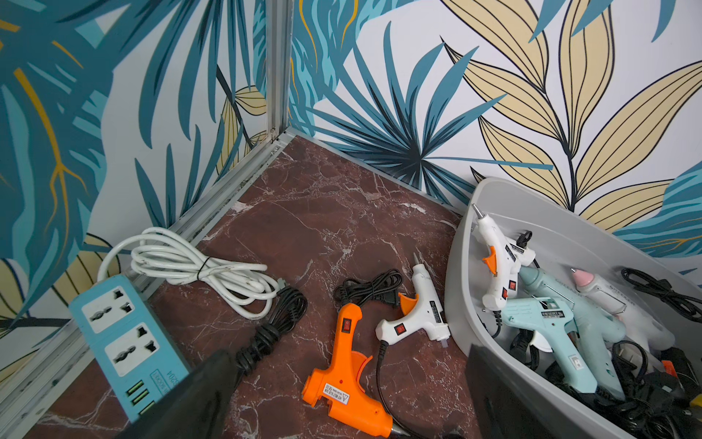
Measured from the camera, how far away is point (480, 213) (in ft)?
1.27

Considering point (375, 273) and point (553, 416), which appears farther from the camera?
point (375, 273)

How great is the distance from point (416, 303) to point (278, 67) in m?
0.45

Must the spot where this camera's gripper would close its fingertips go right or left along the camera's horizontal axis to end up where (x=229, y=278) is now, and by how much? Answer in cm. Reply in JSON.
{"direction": "left", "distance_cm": 14.4}

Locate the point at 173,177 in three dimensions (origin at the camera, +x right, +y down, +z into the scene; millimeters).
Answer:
(-258, -56, 359)

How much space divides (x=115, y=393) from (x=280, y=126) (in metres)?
0.47

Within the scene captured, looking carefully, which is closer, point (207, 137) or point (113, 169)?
point (113, 169)

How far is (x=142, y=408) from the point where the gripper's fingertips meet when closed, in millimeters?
246

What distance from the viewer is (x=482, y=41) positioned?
0.35 m

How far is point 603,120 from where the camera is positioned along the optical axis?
36.4 cm

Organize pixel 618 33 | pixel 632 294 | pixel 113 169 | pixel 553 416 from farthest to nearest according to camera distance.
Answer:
pixel 632 294, pixel 618 33, pixel 113 169, pixel 553 416

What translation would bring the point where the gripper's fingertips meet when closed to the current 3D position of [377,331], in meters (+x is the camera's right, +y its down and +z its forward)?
(0.036, 0.089, 0.228)

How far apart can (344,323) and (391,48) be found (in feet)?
1.30

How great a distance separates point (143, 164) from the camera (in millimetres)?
303

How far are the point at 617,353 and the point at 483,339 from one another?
0.972 feet

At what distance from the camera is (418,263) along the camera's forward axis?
405mm

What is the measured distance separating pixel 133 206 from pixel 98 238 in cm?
4.8

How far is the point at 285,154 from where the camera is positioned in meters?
0.48

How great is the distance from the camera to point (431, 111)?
1.437 ft

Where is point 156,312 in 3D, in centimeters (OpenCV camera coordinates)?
(-22.5, 10.3, 28.5)

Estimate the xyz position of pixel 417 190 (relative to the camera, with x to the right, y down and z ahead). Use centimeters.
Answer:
(15.0, -5.8, 55.0)

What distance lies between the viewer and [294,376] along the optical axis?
0.29 m

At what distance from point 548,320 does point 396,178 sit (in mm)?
348

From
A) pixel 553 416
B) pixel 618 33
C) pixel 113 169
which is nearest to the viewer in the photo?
pixel 553 416

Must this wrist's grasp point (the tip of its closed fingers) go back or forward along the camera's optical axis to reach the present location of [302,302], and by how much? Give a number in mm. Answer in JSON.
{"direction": "forward", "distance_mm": 231}

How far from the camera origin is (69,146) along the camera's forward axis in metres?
0.23

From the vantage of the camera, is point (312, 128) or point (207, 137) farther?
point (312, 128)
